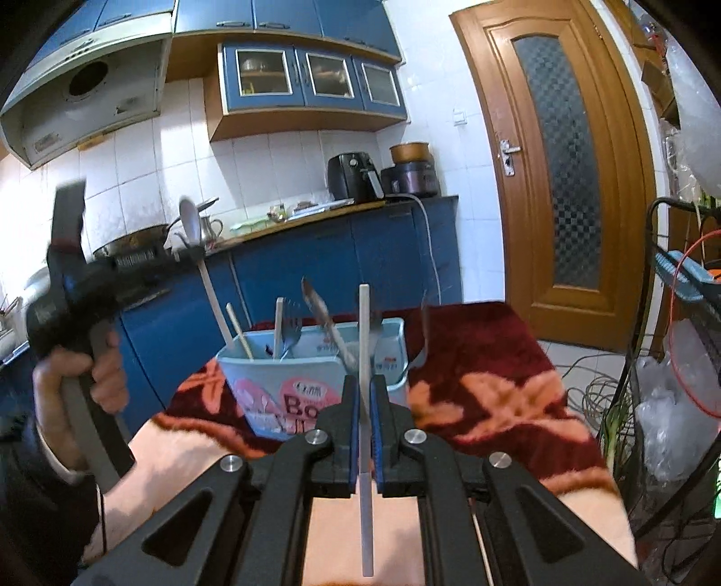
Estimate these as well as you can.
In terms of distance to the camera, which is greater: the spot at <364, 450> or the spot at <305, 287>? The spot at <305, 287>.
Tell me the distance between the camera and the spot at <436, 157>. 139 cm.
What is the distance between the spot at <323, 393> and the spot at <436, 157>, measured point to point? 158 cm.
